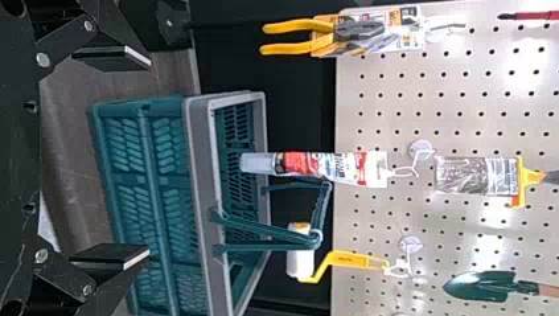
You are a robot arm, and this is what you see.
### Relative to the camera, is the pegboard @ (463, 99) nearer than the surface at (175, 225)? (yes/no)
no

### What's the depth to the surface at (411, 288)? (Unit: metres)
0.532 metres

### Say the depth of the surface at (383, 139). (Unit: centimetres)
46.4 centimetres

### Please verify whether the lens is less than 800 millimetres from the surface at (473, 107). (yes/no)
yes

